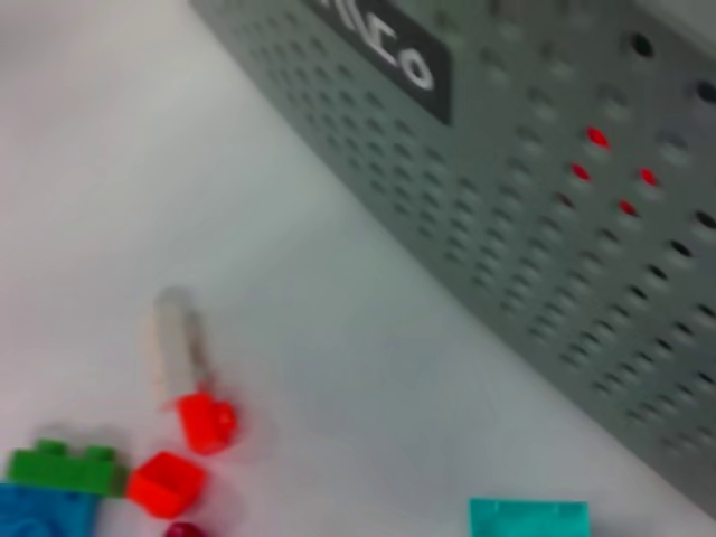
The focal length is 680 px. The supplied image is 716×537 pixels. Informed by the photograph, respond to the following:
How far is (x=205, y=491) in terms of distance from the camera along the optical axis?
0.209 meters

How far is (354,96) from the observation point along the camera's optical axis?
17.1 centimetres

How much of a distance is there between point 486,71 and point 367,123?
0.064 meters

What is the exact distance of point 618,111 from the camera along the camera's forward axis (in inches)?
3.79

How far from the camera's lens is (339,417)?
0.216 m

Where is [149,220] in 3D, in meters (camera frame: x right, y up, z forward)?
(-0.077, 0.018, 0.244)

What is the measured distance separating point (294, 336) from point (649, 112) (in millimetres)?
154

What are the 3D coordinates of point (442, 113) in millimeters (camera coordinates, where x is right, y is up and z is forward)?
(16, 32, 138)

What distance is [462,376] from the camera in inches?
8.59

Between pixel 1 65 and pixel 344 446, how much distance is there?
204 millimetres

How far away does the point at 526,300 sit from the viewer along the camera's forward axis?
17.4cm

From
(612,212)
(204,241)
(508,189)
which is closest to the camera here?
(612,212)

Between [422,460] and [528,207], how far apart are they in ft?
0.336

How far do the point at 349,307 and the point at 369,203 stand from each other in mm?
36

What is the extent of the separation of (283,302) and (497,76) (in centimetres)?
13.4

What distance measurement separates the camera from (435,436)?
0.212 m

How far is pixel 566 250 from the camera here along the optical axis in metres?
0.138

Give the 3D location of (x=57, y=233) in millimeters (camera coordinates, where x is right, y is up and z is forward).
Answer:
(-110, 14, 244)

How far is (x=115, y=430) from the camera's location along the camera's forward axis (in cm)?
21.8

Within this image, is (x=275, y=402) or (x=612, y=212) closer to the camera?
(x=612, y=212)

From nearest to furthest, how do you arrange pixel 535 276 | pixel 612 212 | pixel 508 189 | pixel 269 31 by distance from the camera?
1. pixel 612 212
2. pixel 508 189
3. pixel 535 276
4. pixel 269 31

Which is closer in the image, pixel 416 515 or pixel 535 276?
pixel 535 276

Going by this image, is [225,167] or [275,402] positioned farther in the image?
[225,167]
